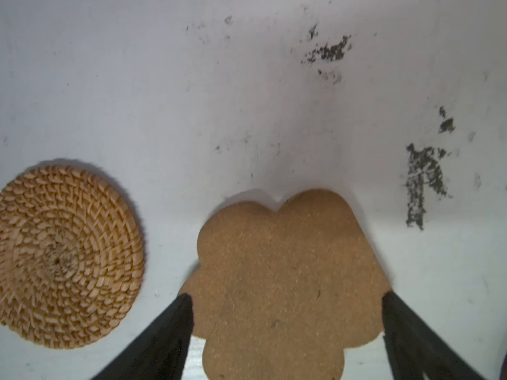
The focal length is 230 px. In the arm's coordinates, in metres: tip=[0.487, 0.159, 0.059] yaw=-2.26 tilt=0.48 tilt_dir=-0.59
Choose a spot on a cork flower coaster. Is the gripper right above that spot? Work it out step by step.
Cork flower coaster: pixel (280, 262)
Going straight down, the gripper lands at: (291, 268)
Offset right in the picture: about -0.007 m
Offset up in the picture: about 0.003 m
Picture right, in the arm's axes = (cos(yaw), sin(yaw)) = (cos(-2.26), sin(-2.26)) = (-0.636, -0.772)
Picture up, in the arm's axes = (-sin(yaw), cos(yaw)) = (0.772, -0.636)
Move = offset right * picture right + offset up * picture up = -0.007 * (-0.636, -0.772) + 0.003 * (0.772, -0.636) = (0.007, 0.003) m
New position = tip + move = (0.487, 0.159) + (0.007, 0.003) = (0.494, 0.162) m
Length of the move = sqrt(0.007^2 + 0.003^2) = 0.008 m
Lined up (within 0.02 m)? 0.008 < 0.02, so yes
